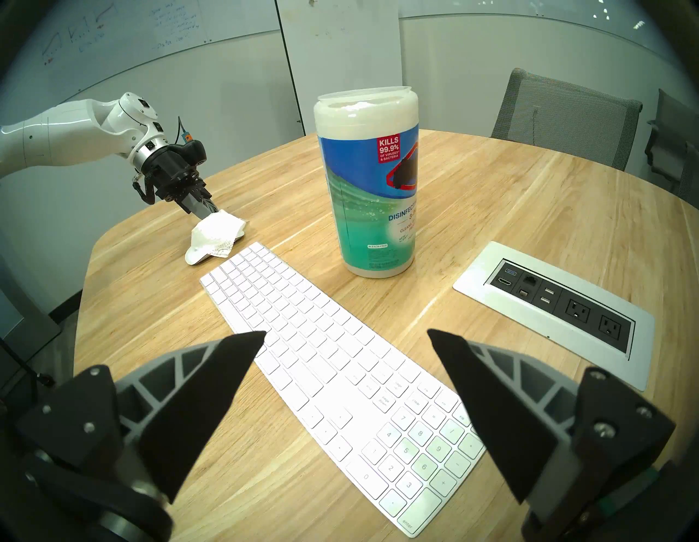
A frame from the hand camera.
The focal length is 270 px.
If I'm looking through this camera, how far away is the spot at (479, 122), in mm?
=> 2187 millimetres
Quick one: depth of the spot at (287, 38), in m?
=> 1.539 metres
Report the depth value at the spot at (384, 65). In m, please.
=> 2.122 metres
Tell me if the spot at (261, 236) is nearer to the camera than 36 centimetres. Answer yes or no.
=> no
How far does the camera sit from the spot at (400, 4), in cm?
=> 197.2 centimetres
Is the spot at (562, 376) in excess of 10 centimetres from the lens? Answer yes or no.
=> no
